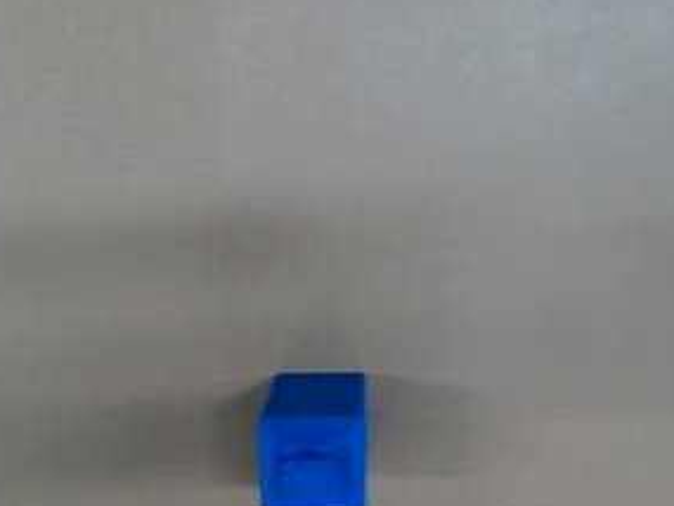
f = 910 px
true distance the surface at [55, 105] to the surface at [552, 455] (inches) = 11.6
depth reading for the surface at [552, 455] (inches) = 17.7
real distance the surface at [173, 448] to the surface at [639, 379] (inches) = 9.3
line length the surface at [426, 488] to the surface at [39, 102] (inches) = 10.4
